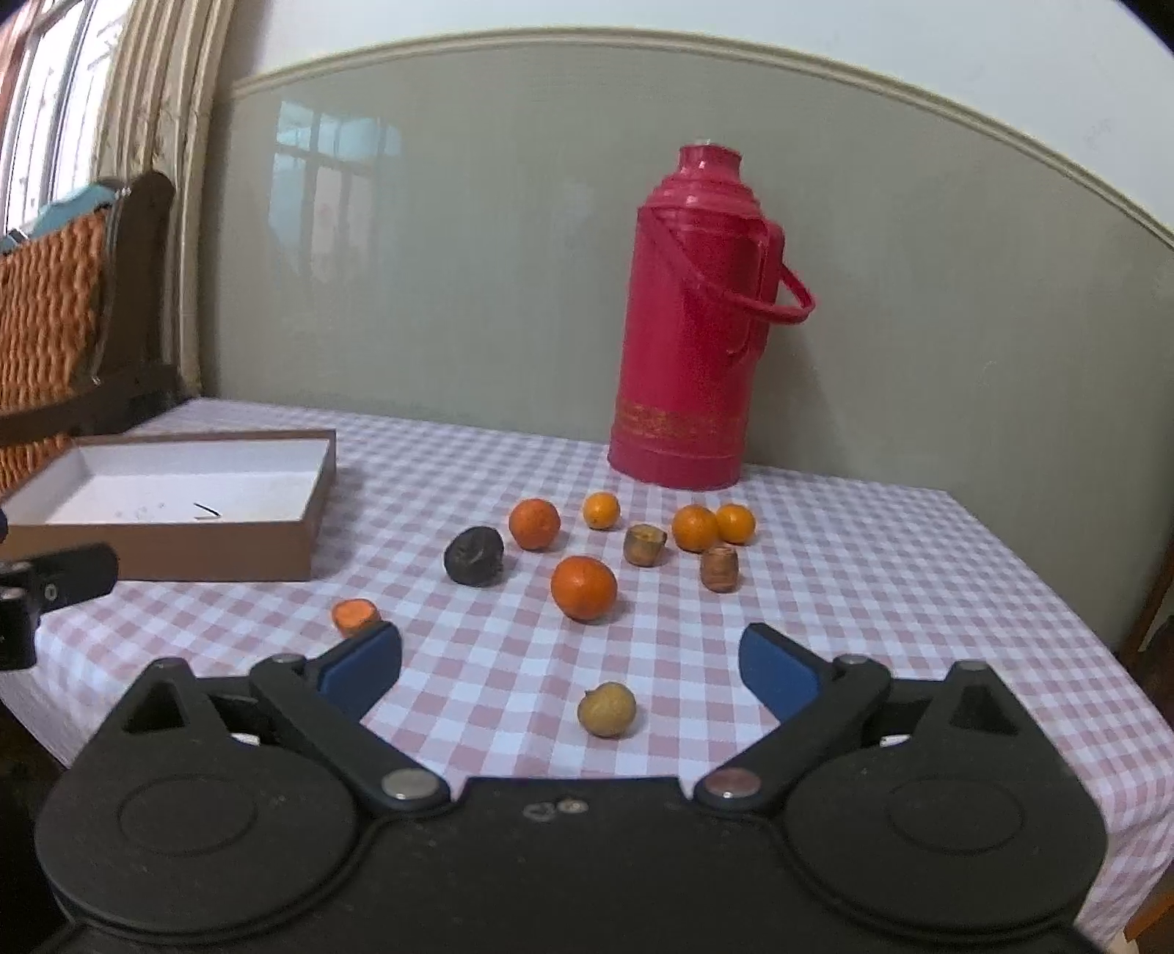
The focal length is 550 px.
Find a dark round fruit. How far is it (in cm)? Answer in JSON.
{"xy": [475, 555], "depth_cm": 35.8}
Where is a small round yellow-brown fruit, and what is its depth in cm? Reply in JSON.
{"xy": [609, 707], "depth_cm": 24.3}
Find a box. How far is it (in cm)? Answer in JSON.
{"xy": [218, 508], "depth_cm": 41.6}
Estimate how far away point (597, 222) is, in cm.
62.2
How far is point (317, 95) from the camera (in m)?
0.595
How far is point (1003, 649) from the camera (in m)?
0.313
